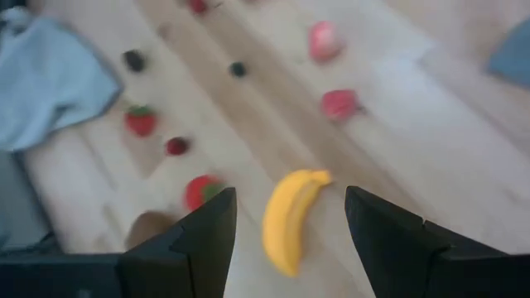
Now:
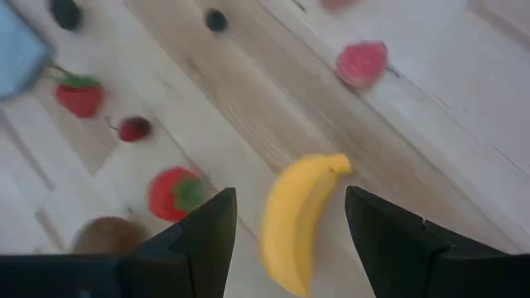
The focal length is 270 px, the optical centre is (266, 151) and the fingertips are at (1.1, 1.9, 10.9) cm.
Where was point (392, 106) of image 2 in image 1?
[362, 135]
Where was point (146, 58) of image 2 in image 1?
[189, 95]
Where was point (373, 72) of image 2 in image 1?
[344, 111]
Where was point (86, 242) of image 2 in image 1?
[136, 230]
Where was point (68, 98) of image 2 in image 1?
[131, 122]
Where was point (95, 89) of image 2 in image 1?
[151, 117]
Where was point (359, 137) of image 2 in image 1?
[338, 157]
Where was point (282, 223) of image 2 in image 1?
[275, 218]
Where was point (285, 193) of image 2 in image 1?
[278, 196]
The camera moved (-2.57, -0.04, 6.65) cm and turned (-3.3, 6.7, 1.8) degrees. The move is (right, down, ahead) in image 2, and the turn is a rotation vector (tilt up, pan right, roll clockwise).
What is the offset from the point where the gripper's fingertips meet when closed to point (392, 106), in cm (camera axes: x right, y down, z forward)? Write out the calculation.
In image 1: (362, 135)
Lens distortion: small
Without the rotation = (362, 135) rotated by (3.3, -6.7, -1.8) degrees = (327, 118)
Disparity in x = 327 − 392 = -65 px
Pixels from centre = 327 − 266 = 61 px
Depth = (focal length × move right − pixels from centre × move ahead) / disparity = (270 × (-2.57) − 61 × 6.65) / (-65) = (-693.9 − 405.65) / (-65) = -1099.55 / (-65) = 16.9 cm
Right of the camera = (x − centre x) × depth / focal length = (392 − 266) × 16.9 / 270 = 7.9 cm
Down from the camera = (y − centre y) × depth / focal length = (106 − 151) × 16.9 / 270 = -2.8 cm
Offset = (right, down, depth) − fingertips = (7.9, -2.8, 16.9) − (1.1, 1.9, 10.9) = (6.8, -4.7, 6.0) cm
Between the fingers? no
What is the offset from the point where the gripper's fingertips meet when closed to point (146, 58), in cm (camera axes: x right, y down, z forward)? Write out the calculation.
In image 1: (189, 95)
Lens distortion: small
Without the rotation = (189, 95) rotated by (3.3, -6.7, -1.8) degrees = (150, 79)
Disparity in y = 79 − 58 = 21 px
Pixels from centre = 79 − 151 = -72 px
Depth = (focal length × move down − pixels from centre × move ahead) / disparity = (270 × (-0.04) − (-72) × 6.65) / 21 = (-10.8 − (-478.8)) / 21 = 468 / 21 = 22.3 cm
Right of the camera = (x − centre x) × depth / focal length = (146 − 266) × 22.3 / 270 = -9.9 cm
Down from the camera = (y − centre y) × depth / focal length = (58 − 151) × 22.3 / 270 = -7.7 cm
Offset = (right, down, depth) − fingertips = (-9.9, -7.7, 22.3) − (1.1, 1.9, 10.9) = (-11.0, -9.6, 11.4) cm
Between the fingers? no
